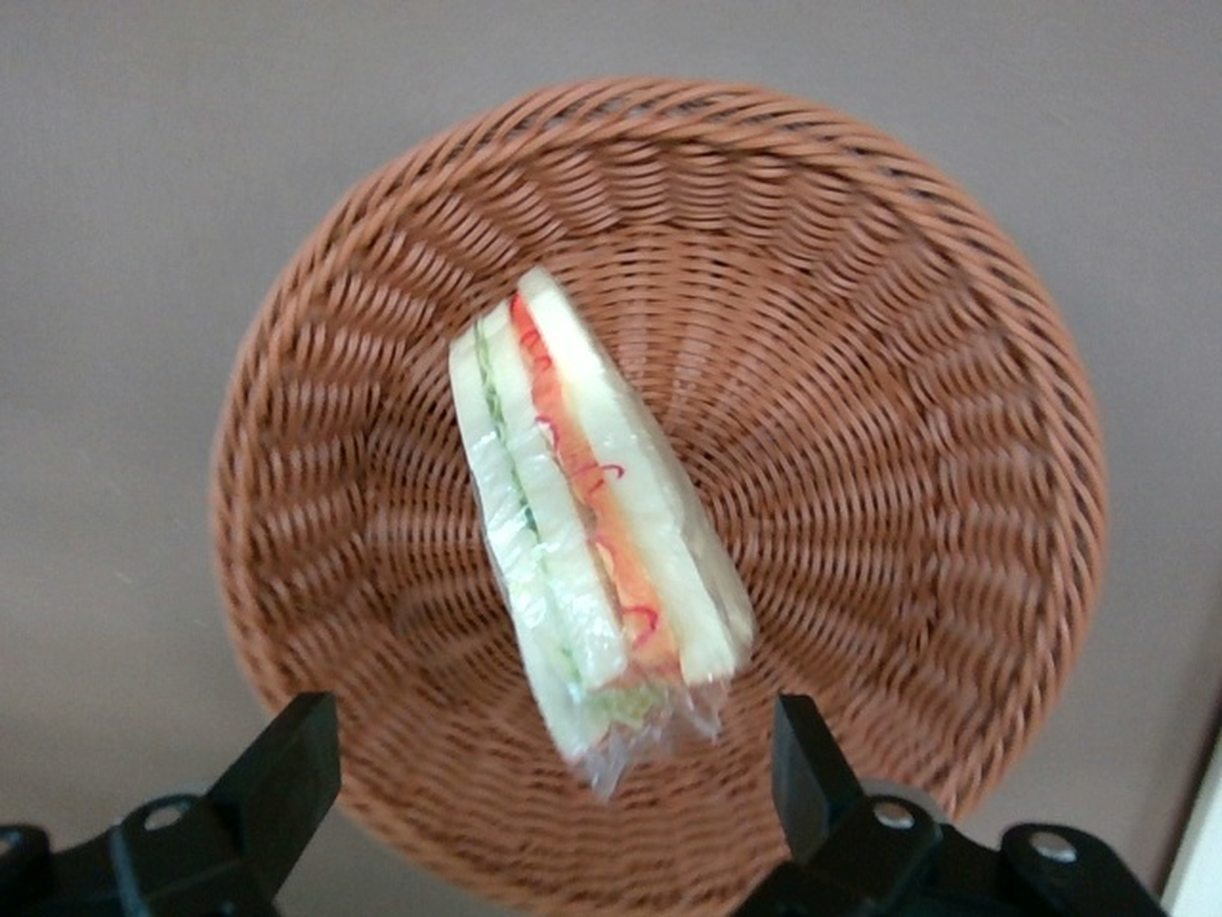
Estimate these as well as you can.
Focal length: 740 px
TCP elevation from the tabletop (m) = 0.139
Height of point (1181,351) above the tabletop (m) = 0.000
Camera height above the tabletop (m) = 0.288
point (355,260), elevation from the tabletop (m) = 0.052
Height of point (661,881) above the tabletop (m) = 0.047
